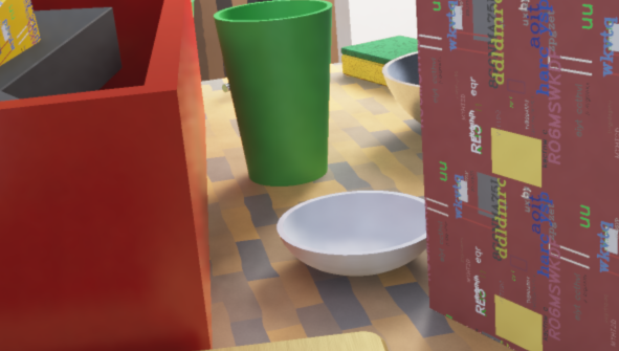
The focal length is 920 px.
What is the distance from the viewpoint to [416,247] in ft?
1.441

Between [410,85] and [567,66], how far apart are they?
0.298 m

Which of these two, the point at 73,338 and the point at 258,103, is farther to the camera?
the point at 258,103

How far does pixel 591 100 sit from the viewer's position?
315 mm

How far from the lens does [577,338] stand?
350 mm

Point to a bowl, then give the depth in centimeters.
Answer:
(356,232), 49.7 centimeters

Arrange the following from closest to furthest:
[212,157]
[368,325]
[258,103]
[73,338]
1. [73,338]
2. [368,325]
3. [258,103]
4. [212,157]

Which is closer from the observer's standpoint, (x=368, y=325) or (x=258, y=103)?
(x=368, y=325)

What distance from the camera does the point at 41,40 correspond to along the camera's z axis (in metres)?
0.564

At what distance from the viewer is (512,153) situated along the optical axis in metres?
0.351

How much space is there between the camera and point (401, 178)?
1.912 feet

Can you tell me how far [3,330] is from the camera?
0.374 meters

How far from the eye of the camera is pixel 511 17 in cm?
33.4

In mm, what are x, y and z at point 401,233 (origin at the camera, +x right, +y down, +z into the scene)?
(49, 30, 487)

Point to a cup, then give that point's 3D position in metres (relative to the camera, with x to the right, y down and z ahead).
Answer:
(280, 86), at (-0.018, -0.054, 0.557)

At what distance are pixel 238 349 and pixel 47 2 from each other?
428 millimetres

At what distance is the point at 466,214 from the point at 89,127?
15.7 centimetres

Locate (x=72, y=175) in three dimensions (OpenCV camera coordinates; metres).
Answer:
(-0.092, 0.000, 0.356)

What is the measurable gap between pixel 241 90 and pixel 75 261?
0.737 feet
